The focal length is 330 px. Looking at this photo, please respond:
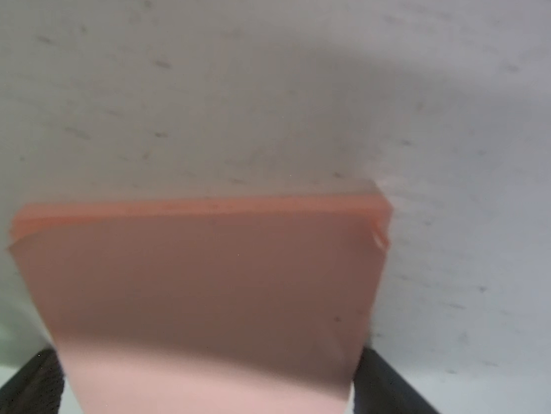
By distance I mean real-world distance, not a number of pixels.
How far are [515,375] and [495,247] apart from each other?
44 mm

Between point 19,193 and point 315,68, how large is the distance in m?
0.055

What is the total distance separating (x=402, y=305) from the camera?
3.14 inches

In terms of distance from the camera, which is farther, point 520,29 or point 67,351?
point 67,351

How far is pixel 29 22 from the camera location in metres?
0.039

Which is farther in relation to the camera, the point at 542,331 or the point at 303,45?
the point at 542,331

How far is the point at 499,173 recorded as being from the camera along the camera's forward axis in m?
0.064

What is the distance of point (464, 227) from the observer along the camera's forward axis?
6.9cm

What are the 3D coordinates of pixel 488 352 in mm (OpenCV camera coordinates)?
(48, 31, 92)

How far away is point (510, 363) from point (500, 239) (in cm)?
4.0

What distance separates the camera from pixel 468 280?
77 millimetres

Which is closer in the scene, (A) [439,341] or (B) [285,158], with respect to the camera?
(B) [285,158]

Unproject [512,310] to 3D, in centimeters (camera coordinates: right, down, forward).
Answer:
(4.9, 2.0, 8.4)

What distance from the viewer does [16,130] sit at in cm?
4.7

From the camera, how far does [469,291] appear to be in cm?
7.9

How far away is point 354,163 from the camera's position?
0.059 m

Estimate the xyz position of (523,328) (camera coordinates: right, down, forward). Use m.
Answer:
(0.053, 0.025, 0.088)

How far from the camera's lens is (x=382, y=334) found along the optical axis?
86 mm

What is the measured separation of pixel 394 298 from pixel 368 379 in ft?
0.090

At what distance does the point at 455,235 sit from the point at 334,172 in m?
0.027
